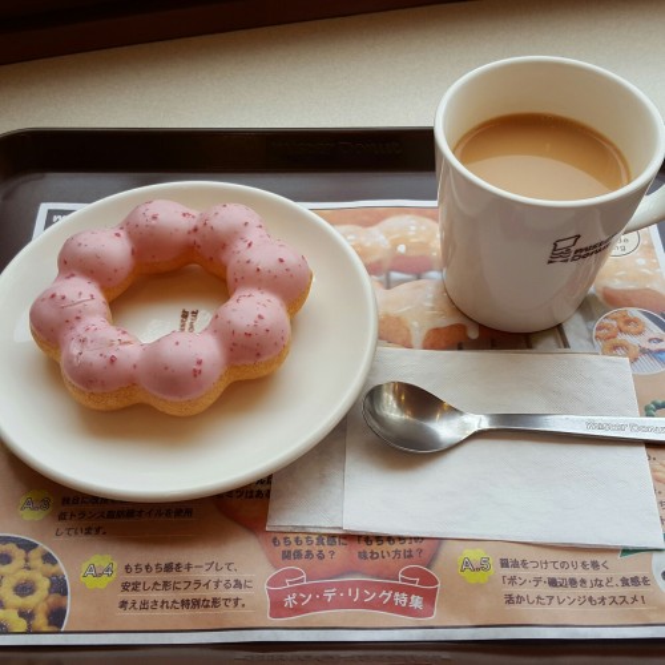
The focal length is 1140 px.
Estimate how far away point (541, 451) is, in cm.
35.2
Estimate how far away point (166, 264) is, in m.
0.380
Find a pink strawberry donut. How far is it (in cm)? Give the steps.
Location: (176, 353)
Endpoints: (35, 339), (309, 273)
Span in the image = √((309 − 35)² + (339 − 273)²) = 282 px
Actual span ≈ 8.8 cm
Depth = focal length × actual span ÷ span in the image = 1140 × 8.8 ÷ 282 = 35.6 cm
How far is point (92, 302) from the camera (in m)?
0.358
